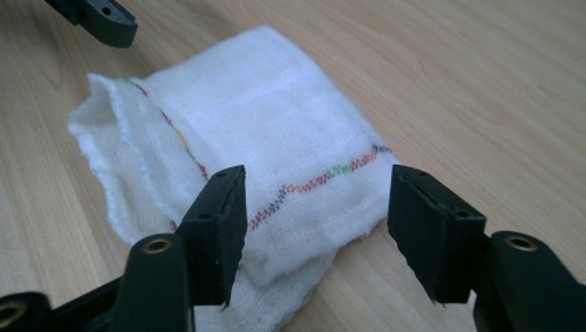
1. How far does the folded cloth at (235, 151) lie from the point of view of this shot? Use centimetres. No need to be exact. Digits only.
15
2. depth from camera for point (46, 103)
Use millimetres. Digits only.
185
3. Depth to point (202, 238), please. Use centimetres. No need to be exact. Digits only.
7
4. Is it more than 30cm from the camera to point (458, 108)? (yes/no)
no
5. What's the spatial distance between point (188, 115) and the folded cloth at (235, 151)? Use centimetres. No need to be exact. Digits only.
3
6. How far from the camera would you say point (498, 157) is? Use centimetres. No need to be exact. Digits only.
19
